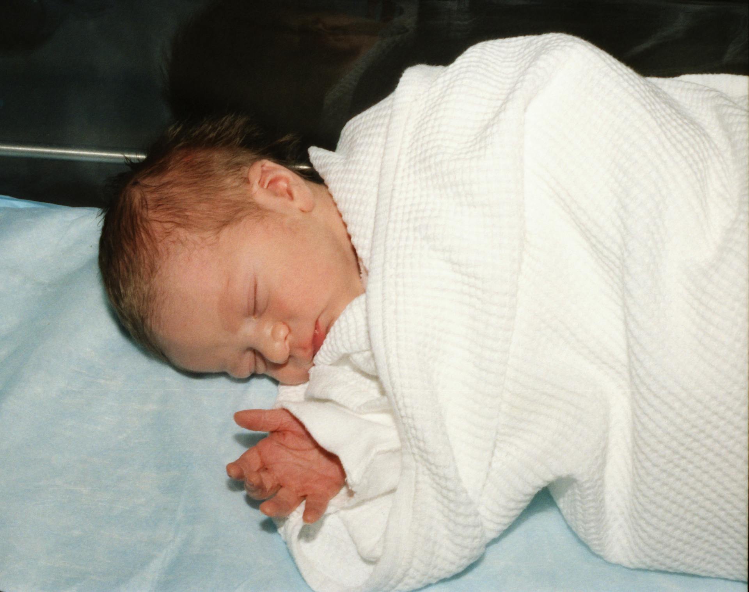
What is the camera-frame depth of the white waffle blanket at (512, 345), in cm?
50.8
